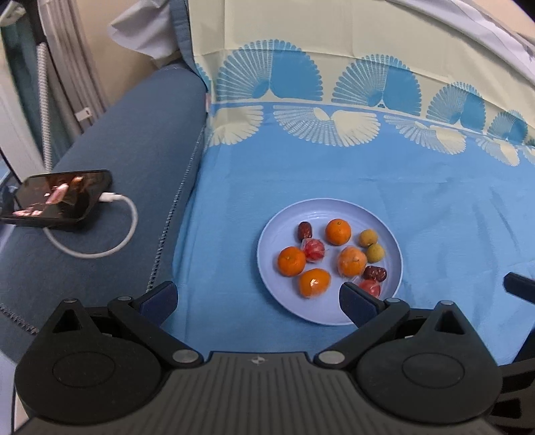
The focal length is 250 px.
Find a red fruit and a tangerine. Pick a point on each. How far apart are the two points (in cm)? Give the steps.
Red fruit: pixel (313, 248), depth ≈ 31.7 cm
Tangerine: pixel (292, 260), depth ≈ 30.7 cm
Offset across the image ≈ 3.1 cm
Depth offset = 31.7 - 30.7 = 1.0 cm
Straight-line distance = √(offset across the image² + depth offset²) = √(3.1² + 1.0²) = 3.3 cm
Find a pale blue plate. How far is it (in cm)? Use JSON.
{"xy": [324, 310], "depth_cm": 28.6}
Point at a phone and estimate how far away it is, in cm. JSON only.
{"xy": [62, 198], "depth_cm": 20.0}
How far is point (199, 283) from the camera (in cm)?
31.9
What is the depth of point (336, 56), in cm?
49.7
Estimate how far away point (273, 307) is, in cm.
29.6
